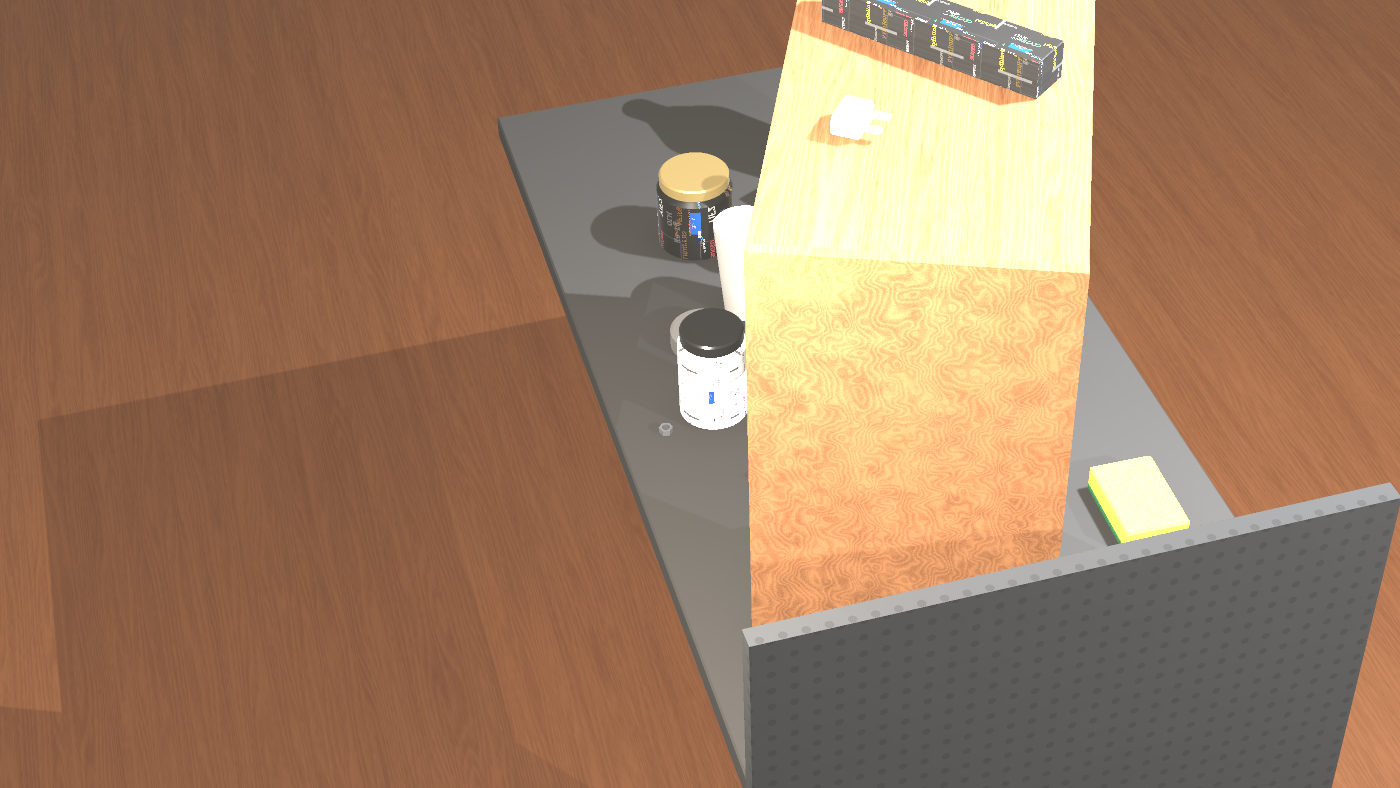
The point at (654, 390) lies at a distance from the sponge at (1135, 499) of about 52 centimeters.
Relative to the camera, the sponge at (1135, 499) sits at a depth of 220 centimeters.
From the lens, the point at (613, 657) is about 330 centimeters away.
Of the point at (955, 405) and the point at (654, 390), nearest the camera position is the point at (955, 405).
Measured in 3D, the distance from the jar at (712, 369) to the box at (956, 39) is 46 centimeters.
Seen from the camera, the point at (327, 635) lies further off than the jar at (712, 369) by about 107 centimeters.
